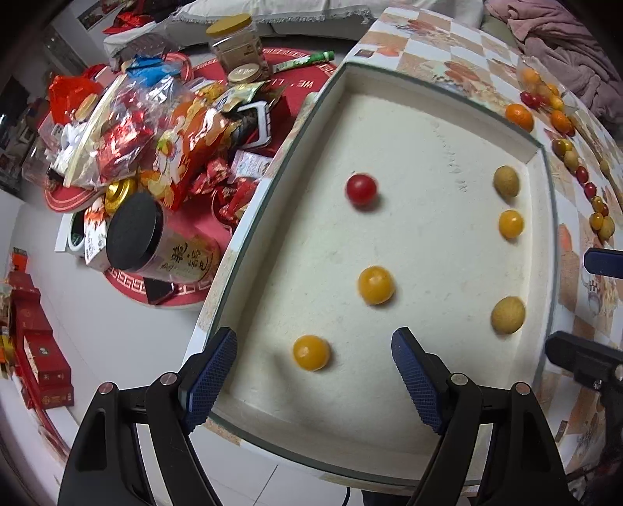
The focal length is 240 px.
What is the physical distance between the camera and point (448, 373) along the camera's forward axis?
74 millimetres

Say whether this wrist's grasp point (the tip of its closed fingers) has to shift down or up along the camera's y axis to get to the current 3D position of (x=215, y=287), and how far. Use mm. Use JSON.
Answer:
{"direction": "up", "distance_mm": 22}

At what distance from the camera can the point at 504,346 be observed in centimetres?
13.0

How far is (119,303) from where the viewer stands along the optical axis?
0.45 meters

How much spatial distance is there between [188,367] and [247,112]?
1.305 ft

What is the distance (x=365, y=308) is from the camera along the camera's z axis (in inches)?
5.73

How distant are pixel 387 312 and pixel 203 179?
33.2cm

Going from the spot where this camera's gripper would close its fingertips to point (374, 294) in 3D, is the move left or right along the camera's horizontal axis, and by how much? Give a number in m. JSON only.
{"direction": "right", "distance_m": 0.034}

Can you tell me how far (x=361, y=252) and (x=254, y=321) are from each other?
0.273 feet

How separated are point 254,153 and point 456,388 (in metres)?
0.38

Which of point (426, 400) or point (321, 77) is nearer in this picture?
point (426, 400)

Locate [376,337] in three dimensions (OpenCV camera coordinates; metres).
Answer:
(0.039, 0.045, 0.141)

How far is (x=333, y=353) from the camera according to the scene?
0.466ft

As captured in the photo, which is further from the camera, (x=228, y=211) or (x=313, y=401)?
(x=228, y=211)

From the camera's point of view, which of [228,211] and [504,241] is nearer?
[504,241]

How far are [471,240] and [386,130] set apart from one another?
112mm

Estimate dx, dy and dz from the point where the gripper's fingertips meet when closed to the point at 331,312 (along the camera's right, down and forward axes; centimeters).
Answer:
(1.1, -0.6, 1.7)

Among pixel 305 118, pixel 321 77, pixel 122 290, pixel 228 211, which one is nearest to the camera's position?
pixel 305 118

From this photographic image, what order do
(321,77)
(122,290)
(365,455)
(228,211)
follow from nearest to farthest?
(365,455)
(228,211)
(122,290)
(321,77)

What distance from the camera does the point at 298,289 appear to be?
0.15 metres

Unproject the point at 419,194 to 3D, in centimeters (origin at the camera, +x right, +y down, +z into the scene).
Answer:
(7.7, -5.2, 15.8)

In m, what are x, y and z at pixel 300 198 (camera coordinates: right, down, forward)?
(-0.010, -0.047, 0.165)

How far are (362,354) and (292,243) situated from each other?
8.5 centimetres

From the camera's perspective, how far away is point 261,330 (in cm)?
14.9

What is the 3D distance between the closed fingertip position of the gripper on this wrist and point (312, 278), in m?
0.04

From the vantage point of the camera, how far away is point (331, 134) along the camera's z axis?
17.6cm

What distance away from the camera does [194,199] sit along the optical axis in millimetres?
376
